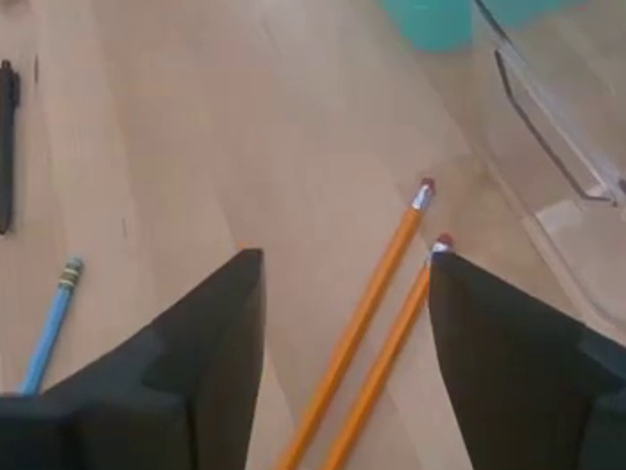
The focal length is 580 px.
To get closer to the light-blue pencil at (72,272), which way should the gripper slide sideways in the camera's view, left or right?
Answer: left
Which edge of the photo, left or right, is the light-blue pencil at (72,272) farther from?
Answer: right
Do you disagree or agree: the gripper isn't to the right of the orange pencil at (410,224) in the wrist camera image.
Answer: agree
